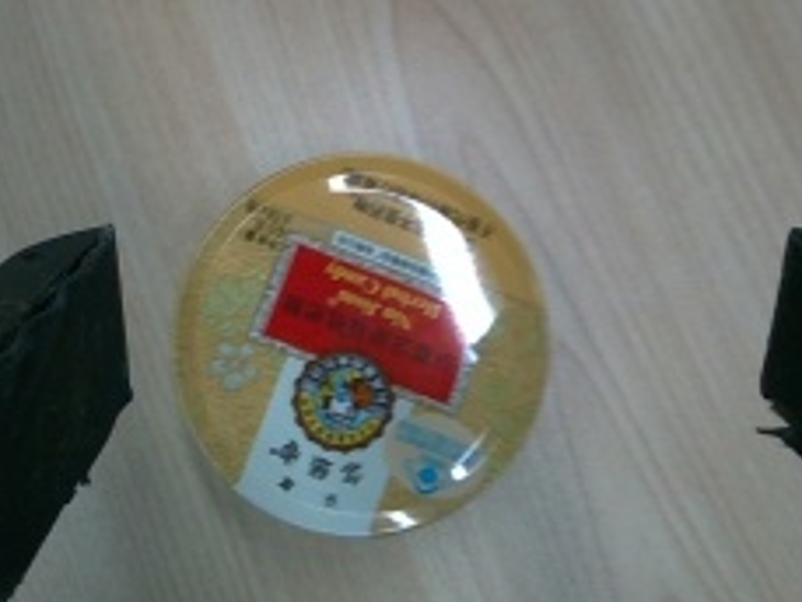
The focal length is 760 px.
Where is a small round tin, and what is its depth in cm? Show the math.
Pixel: (365, 337)
Edge pixels: (364, 155), (364, 533)
Size in the image = 533 − 155 = 378 px
Real size ≈ 6.9 cm
Depth = focal length × real size ÷ size in the image = 760 × 6.9 ÷ 378 = 13.9 cm
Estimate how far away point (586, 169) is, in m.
0.175
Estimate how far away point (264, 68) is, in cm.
17.0
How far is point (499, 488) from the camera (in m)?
0.162
